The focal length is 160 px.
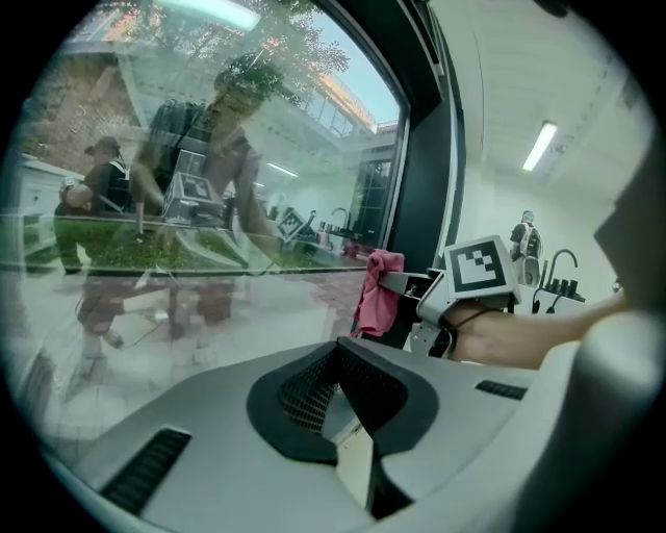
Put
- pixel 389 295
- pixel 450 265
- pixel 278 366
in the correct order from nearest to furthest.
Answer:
pixel 278 366 → pixel 450 265 → pixel 389 295

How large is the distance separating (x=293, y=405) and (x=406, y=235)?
32.1 centimetres

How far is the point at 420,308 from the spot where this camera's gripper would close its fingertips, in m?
0.101

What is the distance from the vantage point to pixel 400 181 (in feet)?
0.993

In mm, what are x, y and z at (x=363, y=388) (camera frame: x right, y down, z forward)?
(16, 71, 74)

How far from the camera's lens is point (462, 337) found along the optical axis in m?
0.132

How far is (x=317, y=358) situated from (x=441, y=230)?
30.4cm

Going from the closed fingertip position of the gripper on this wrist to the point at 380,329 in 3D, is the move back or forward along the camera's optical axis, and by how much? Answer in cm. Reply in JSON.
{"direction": "forward", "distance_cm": 12.4}

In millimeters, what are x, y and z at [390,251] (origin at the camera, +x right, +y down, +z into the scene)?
(119, -26, 324)

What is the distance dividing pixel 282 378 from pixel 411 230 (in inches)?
12.60

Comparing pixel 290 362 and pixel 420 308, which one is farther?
pixel 420 308

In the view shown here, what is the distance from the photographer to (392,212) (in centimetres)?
31.5

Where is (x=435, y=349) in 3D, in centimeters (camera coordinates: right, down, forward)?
(11.6, 9.9, 15.0)

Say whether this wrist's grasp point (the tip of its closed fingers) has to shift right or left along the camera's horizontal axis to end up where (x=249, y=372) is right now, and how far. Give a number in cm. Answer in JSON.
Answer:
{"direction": "left", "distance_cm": 4.8}

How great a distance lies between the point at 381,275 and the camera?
0.838ft

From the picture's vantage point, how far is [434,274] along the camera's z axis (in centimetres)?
16.8

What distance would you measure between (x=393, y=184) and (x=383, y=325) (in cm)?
28.4

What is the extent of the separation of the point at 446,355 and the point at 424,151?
1.217 ft

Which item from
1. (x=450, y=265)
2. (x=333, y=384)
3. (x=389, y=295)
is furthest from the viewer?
(x=389, y=295)

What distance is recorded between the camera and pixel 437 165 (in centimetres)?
25.2

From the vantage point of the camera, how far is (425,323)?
0.533 feet

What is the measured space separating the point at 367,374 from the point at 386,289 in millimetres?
192

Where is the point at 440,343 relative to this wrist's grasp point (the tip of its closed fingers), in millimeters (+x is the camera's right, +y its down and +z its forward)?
(112, 38, 38)

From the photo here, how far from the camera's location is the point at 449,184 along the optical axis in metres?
0.244

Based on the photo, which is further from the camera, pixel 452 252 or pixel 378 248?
pixel 378 248

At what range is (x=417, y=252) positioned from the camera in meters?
0.290

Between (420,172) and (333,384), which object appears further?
(420,172)
